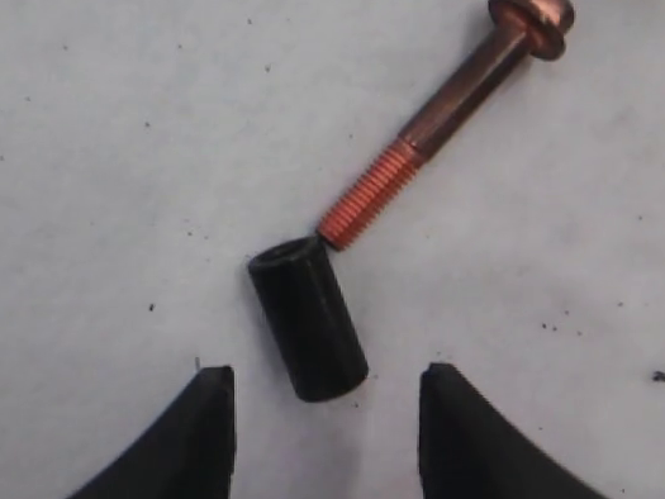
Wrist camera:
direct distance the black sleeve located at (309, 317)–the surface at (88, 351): 0.057 m
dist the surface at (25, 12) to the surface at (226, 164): 0.054 m
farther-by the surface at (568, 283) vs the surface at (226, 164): 0.023 m
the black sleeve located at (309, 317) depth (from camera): 0.144 m
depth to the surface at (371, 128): 0.153 m
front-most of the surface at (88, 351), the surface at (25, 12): the surface at (25, 12)
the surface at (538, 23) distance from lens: 0.137 m
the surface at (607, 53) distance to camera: 0.159 m
